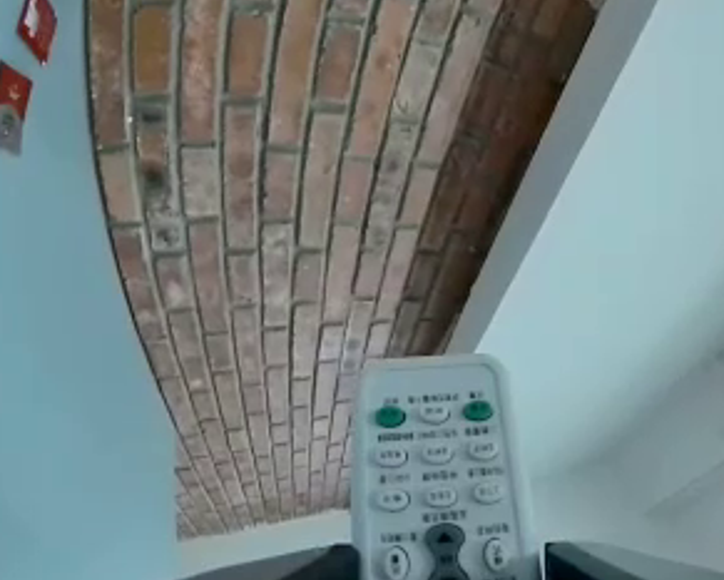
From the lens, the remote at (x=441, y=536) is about 7.4 cm away.
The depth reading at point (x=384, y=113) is 55.9 cm.
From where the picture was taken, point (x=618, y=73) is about 43.2 cm away.
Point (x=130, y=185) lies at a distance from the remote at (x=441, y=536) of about 61.6 cm.
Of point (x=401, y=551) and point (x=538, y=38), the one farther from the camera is point (x=538, y=38).
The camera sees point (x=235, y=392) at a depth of 86.6 cm.
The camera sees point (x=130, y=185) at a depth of 53.0 cm.
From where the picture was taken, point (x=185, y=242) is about 61.0 cm away.
